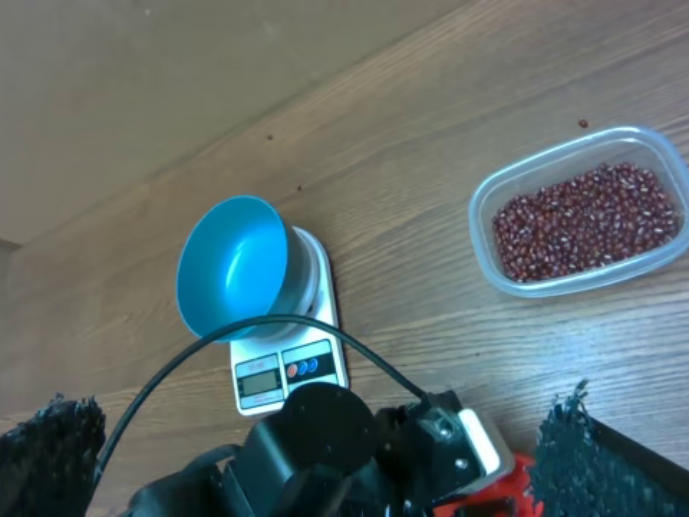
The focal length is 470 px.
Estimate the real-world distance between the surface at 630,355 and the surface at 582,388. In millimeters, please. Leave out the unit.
47
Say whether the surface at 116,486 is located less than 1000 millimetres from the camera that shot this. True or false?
true
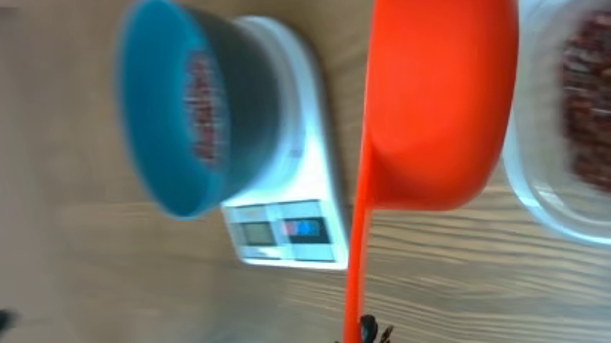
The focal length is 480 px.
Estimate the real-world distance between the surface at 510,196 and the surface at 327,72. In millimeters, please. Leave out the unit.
178
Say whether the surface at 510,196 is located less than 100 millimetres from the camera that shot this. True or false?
false
